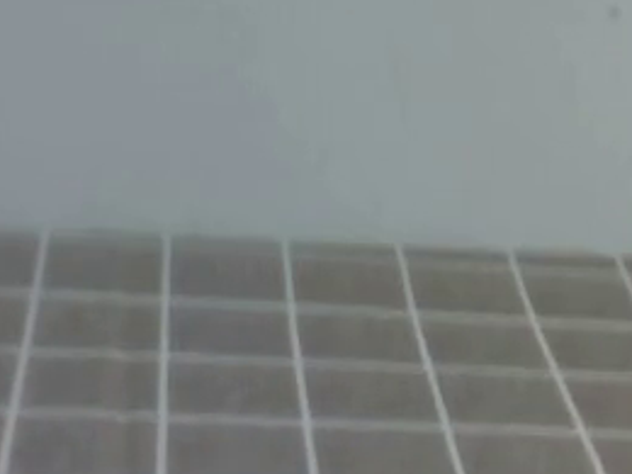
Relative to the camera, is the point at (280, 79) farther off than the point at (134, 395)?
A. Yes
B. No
A. Yes

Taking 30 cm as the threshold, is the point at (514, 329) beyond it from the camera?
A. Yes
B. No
A. Yes

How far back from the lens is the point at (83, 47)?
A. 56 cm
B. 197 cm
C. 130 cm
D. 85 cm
A. 56 cm

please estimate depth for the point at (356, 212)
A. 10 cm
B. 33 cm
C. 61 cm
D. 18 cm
C. 61 cm

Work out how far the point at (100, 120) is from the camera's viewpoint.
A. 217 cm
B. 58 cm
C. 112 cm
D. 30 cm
B. 58 cm

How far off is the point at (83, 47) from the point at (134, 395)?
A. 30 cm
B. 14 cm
B. 14 cm

